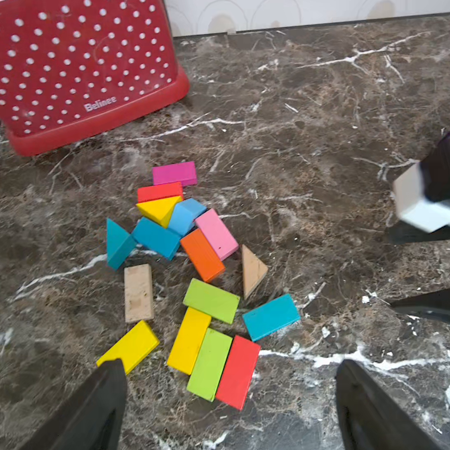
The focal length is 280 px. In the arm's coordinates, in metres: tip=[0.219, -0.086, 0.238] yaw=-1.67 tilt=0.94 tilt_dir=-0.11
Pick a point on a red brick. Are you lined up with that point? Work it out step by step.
Red brick: at (238, 371)
Spot straight below the gripper: (226, 369)
Offset right in the image ≈ 0.012 m
Offset up in the image ≈ -0.002 m
Image right, in the arm's axes = (cos(yaw), sin(yaw)) = (cos(-1.67), sin(-1.67)) = (-0.099, -0.995)
Image up, in the arm's axes = (-sin(yaw), cos(yaw)) = (0.995, -0.099)
Move = offset right * image right + offset up * image up = 0.012 * (-0.099, -0.995) + (-0.002) * (0.995, -0.099) = (-0.003, -0.012) m
Target = tip + move = (0.219, -0.086) + (-0.003, -0.012) = (0.216, -0.098) m
Length of the move = sqrt((-0.003)^2 + (-0.012)^2) = 0.012 m
Lined up (within 0.02 m)? 0.012 < 0.02, so yes
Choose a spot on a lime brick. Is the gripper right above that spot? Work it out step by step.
Lime brick: at (209, 364)
Spot straight below the gripper: (226, 369)
Offset right in the image ≈ -0.019 m
Offset up in the image ≈ 0.005 m
Image right, in the arm's axes = (cos(yaw), sin(yaw)) = (cos(-1.67), sin(-1.67)) = (-0.099, -0.995)
Image up, in the arm's axes = (-sin(yaw), cos(yaw)) = (0.995, -0.099)
Move = offset right * image right + offset up * image up = -0.019 * (-0.099, -0.995) + 0.005 * (0.995, -0.099) = (0.007, 0.018) m
Target = tip + move = (0.219, -0.086) + (0.007, 0.018) = (0.226, -0.068) m
Length of the move = sqrt(0.007^2 + 0.018^2) = 0.019 m
Lined up (within 0.02 m)? 0.019 < 0.02, so yes
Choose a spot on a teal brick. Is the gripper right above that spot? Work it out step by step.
Teal brick: at (270, 316)
Spot straight below the gripper: (226, 369)
Offset right in the image ≈ 0.049 m
Offset up in the image ≈ 0.049 m
Image right, in the arm's axes = (cos(yaw), sin(yaw)) = (cos(-1.67), sin(-1.67)) = (-0.099, -0.995)
Image up, in the arm's axes = (-sin(yaw), cos(yaw)) = (0.995, -0.099)
Move = offset right * image right + offset up * image up = 0.049 * (-0.099, -0.995) + 0.049 * (0.995, -0.099) = (0.044, -0.054) m
Target = tip + move = (0.219, -0.086) + (0.044, -0.054) = (0.263, -0.140) m
Length of the move = sqrt(0.044^2 + (-0.054)^2) = 0.070 m
Lined up (within 0.02 m)? 0.070 >= 0.02, so no
